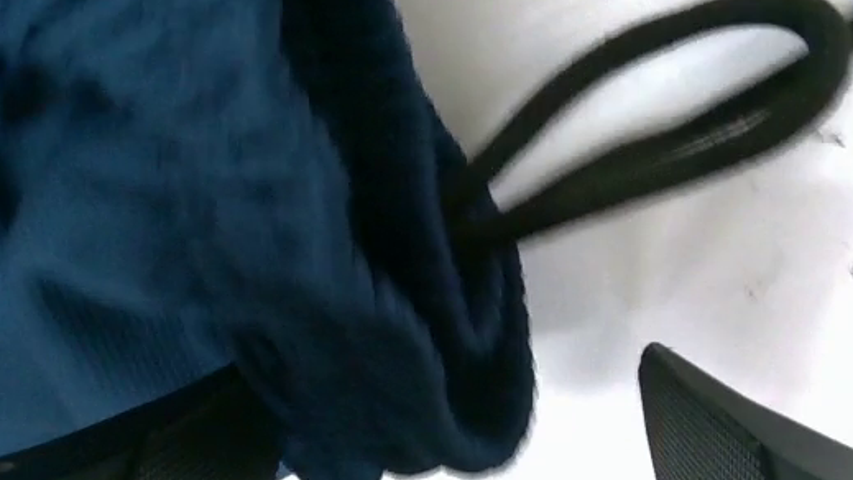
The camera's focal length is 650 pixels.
TCP lateral offset to the gathered waistband at <413, 258>: 0.8 centimeters to the left
